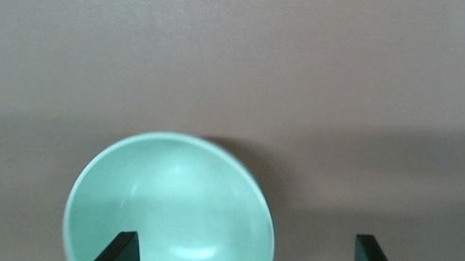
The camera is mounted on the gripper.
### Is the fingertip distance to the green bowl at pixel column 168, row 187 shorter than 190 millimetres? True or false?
True.

